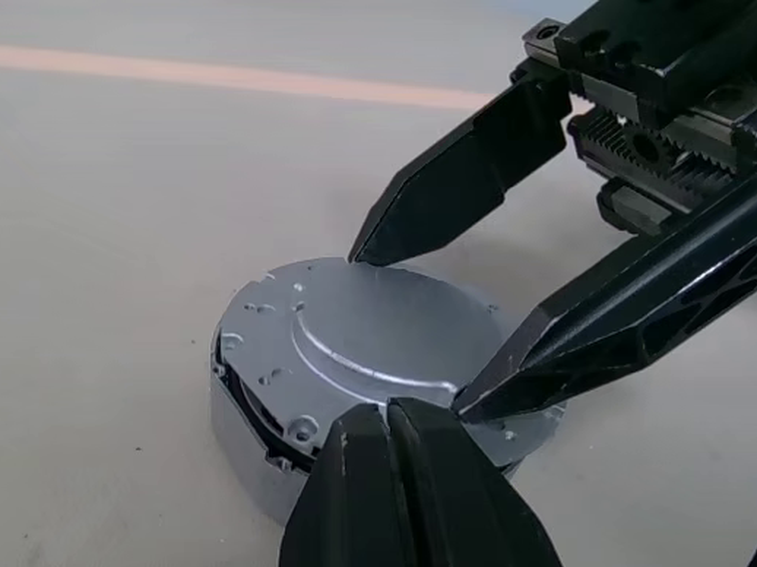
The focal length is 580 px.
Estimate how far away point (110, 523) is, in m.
0.138
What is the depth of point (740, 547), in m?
0.159
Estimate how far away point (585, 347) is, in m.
0.110
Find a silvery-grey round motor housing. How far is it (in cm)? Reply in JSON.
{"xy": [317, 339], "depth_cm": 13.4}
